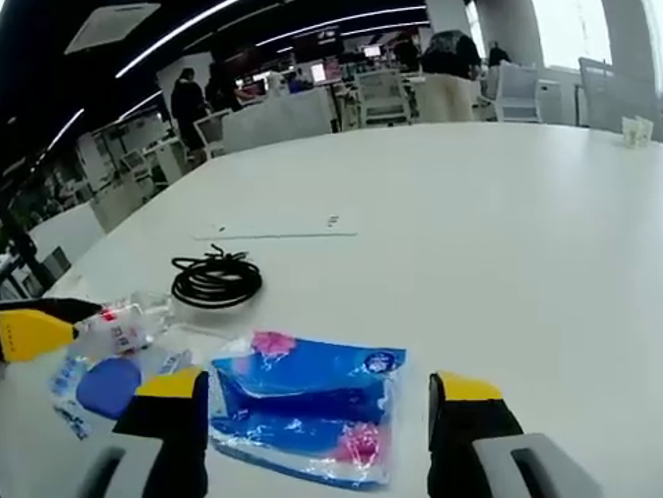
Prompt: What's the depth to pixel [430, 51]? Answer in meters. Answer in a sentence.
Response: Pixel [430, 51] appears at a camera distance of 1.836 m.

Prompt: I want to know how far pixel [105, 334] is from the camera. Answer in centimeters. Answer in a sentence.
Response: Pixel [105, 334] lies at roughly 23.1 cm from the camera.

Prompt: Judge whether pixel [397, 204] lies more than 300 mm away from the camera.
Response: yes

